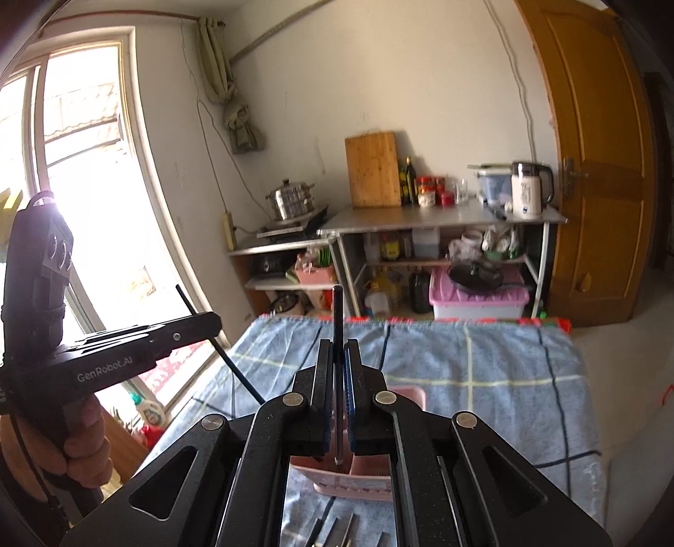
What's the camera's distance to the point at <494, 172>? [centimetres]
Around 98.9 cm

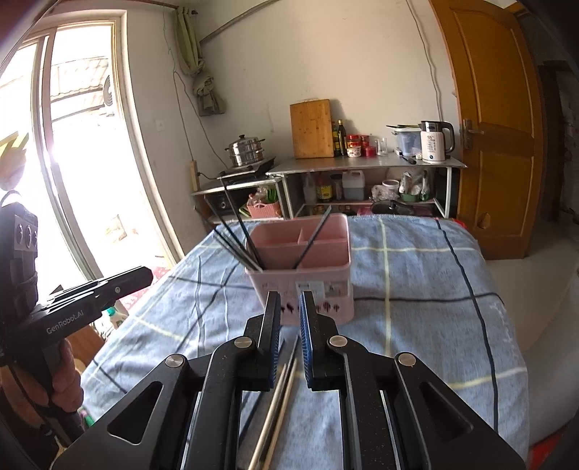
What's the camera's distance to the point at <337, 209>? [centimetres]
Around 170.3 cm

